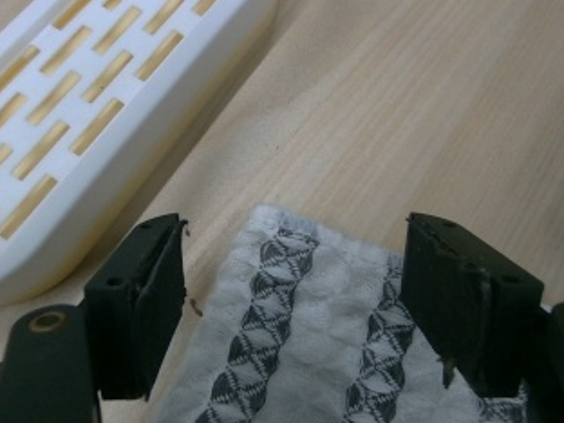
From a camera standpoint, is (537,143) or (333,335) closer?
(333,335)

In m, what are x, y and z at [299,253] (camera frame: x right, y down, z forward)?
(0.005, 0.012, 0.115)

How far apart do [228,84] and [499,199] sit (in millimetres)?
98

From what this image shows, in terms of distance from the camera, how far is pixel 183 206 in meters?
0.12

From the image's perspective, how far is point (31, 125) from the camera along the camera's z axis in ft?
0.38

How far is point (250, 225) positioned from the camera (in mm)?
122

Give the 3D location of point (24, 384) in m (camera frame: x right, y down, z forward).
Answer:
(-0.034, 0.023, 0.050)

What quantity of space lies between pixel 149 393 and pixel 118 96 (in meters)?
0.09

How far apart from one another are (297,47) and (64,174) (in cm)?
9.0

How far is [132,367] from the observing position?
0.218 feet

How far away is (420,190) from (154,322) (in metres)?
0.09

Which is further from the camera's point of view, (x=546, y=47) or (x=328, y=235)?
(x=546, y=47)

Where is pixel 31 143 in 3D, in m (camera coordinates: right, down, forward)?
(-0.076, -0.021, 0.114)

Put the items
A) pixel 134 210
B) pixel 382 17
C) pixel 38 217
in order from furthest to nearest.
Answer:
pixel 382 17 → pixel 134 210 → pixel 38 217

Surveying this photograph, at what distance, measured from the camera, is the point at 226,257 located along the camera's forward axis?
0.393 feet

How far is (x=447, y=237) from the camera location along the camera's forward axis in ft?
0.27

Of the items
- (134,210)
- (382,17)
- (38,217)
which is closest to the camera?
(38,217)

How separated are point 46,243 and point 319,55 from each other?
0.11 m

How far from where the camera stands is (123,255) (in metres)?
0.07

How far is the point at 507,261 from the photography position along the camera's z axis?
7.3cm

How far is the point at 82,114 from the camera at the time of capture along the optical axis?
0.384ft

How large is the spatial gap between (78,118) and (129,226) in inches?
1.45

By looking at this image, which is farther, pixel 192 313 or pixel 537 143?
pixel 537 143
